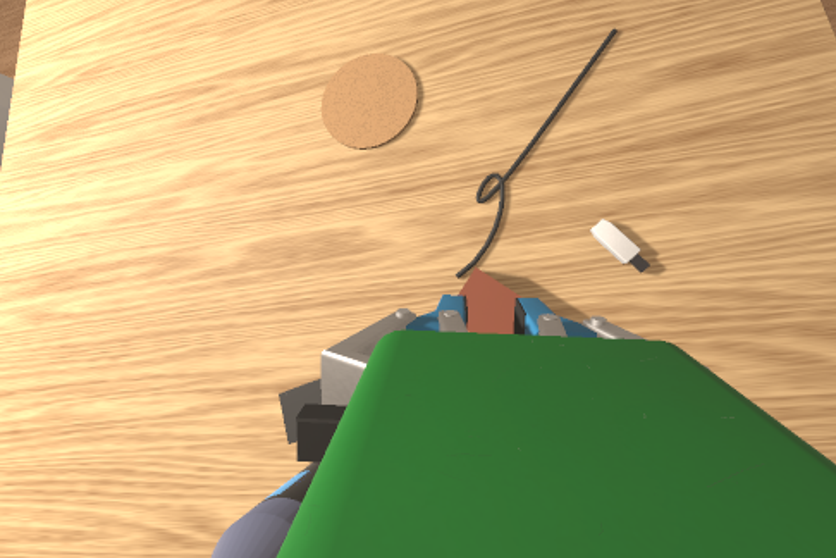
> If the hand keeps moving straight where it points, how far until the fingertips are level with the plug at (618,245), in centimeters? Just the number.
13.6
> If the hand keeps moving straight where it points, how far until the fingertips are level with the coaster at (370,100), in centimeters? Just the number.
22.5
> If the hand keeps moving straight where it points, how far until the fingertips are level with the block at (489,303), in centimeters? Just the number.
12.4
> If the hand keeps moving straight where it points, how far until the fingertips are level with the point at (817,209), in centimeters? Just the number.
13.0
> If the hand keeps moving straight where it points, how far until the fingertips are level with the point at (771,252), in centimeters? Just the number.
12.6
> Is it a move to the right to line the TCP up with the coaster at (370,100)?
Nope
